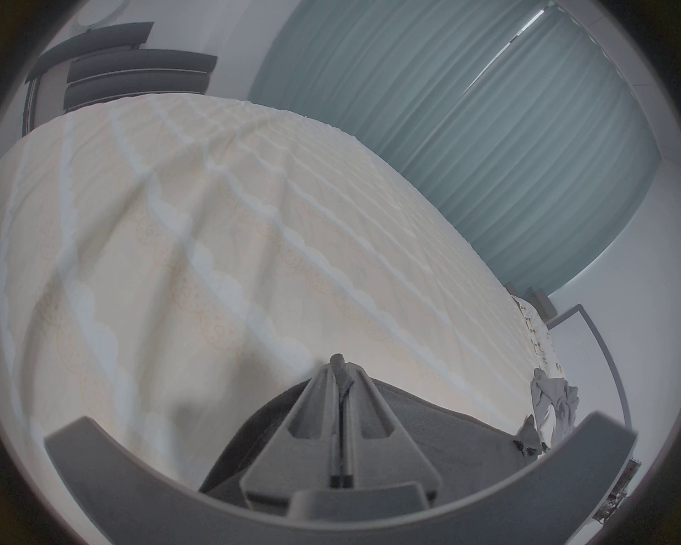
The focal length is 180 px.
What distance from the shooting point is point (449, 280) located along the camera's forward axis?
0.33 meters

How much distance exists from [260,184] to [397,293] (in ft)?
0.62

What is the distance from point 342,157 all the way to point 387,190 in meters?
0.15

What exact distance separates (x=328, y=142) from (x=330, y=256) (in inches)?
18.77

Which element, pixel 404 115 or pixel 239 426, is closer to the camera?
pixel 239 426

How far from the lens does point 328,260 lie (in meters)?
0.17

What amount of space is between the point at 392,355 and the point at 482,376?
0.20m

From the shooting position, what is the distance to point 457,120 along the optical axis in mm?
840

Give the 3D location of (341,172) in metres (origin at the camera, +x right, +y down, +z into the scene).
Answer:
(0.003, -0.202, 0.342)

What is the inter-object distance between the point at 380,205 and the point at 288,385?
0.34 metres

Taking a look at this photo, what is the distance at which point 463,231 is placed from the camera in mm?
1191

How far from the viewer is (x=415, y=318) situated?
0.19m

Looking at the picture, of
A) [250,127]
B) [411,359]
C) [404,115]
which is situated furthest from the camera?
[404,115]

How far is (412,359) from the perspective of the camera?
0.496 ft

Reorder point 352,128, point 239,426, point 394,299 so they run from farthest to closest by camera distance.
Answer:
point 352,128
point 394,299
point 239,426

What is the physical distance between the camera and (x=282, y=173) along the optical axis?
21.5 centimetres

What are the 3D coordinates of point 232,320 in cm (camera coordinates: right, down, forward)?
(-5.9, 2.6, 9.2)

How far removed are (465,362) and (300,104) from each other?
1.87 meters

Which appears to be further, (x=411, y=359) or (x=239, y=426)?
(x=411, y=359)

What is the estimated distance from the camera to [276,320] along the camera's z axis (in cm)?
10.8

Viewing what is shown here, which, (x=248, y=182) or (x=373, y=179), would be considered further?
(x=373, y=179)

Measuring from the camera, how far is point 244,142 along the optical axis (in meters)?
0.22

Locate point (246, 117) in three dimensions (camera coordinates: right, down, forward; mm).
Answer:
(-190, -318, 283)
